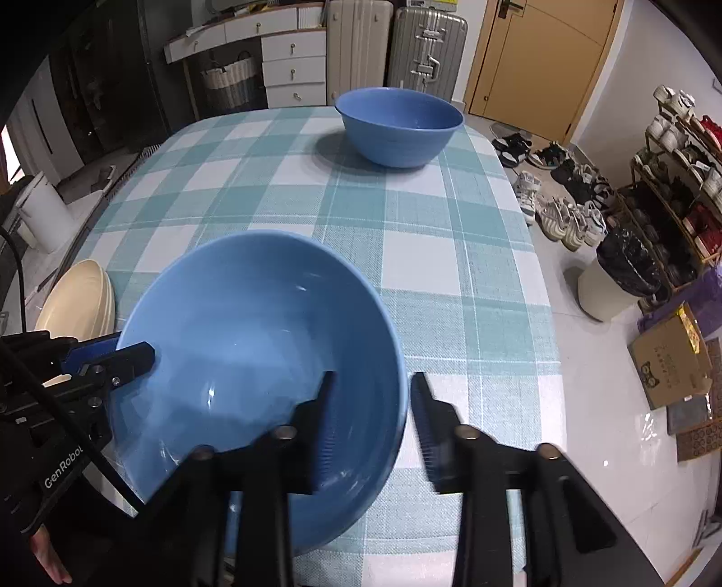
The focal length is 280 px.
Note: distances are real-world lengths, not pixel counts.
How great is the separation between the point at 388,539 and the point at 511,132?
2.15m

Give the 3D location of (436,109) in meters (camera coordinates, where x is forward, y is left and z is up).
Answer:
(0.315, -0.090, 0.296)

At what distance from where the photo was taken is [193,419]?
14.8cm

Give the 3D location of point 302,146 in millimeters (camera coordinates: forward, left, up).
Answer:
(359, 109, 254)

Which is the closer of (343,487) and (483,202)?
(343,487)

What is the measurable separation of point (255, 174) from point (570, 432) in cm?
95.7

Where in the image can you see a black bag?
[618,275]

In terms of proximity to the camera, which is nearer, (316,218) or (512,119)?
(316,218)

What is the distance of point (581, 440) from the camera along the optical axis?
590 mm

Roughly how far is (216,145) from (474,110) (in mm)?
1870

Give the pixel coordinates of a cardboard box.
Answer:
(667, 361)

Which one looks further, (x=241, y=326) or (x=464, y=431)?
(x=241, y=326)

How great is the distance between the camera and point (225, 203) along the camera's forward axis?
29.3 centimetres

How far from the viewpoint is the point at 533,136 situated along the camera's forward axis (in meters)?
1.50

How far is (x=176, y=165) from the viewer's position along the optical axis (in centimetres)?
34.3

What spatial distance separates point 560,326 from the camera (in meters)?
0.76

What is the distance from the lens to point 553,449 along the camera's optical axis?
6.3cm

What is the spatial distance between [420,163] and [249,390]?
12.51 inches

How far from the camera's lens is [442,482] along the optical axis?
2.64 inches
